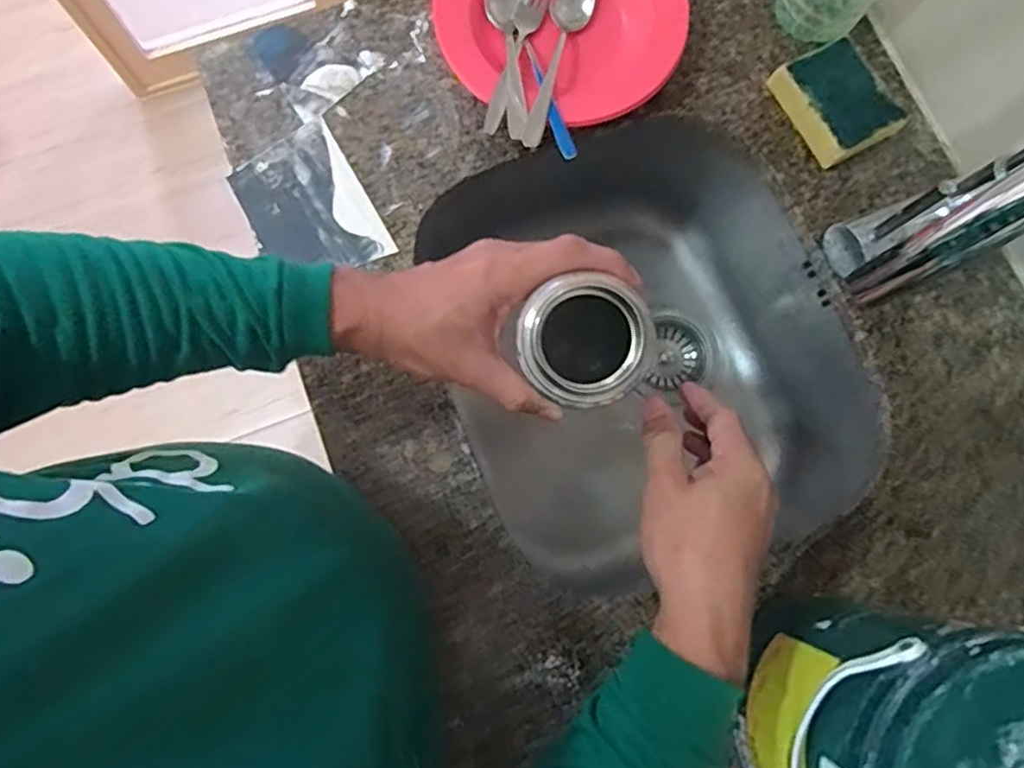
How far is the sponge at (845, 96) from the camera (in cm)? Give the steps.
Endpoints: (804, 54), (867, 148)
Real size ≈ 10.0 cm
Size in the image = √((867 − 804)² + (148 − 54)²) = 113 px
Focal length ≈ 670 px
Distance = focal length × real size / size in the image = 670 × 10.0 / 113 = 59.3 cm
